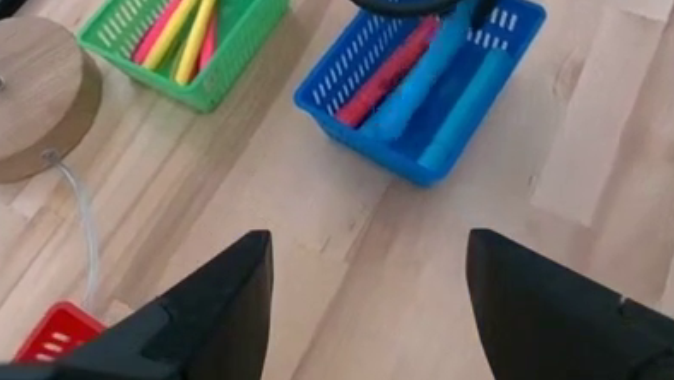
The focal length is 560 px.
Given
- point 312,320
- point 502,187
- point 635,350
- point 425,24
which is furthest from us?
point 425,24

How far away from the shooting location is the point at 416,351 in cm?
35.2

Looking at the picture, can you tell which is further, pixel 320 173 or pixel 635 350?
pixel 320 173

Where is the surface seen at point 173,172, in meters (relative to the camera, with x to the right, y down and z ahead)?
(-0.124, -0.014, 0.417)

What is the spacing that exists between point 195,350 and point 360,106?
0.353m

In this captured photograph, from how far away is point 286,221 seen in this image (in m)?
0.393

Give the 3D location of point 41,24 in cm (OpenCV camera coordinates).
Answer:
(-24.6, -13.8, 44.7)

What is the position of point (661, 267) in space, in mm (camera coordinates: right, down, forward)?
(208, 50, 361)

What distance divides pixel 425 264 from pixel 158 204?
0.197 meters

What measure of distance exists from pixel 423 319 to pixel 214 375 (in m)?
0.305

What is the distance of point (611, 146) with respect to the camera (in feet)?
1.304

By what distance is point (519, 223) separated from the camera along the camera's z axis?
38.0 cm

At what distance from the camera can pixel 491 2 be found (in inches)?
13.41

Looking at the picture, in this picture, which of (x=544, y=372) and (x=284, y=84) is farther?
(x=284, y=84)

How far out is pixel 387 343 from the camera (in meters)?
0.355

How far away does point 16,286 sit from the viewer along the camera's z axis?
0.390 meters

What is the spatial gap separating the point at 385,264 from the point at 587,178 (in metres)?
0.154

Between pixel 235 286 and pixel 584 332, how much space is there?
0.046 m

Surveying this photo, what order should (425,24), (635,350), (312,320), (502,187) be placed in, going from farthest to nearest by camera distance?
(425,24) → (502,187) → (312,320) → (635,350)

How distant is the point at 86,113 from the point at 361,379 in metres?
0.289

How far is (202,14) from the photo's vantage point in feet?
1.457

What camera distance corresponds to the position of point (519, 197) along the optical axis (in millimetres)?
387

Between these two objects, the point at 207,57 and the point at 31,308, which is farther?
the point at 207,57
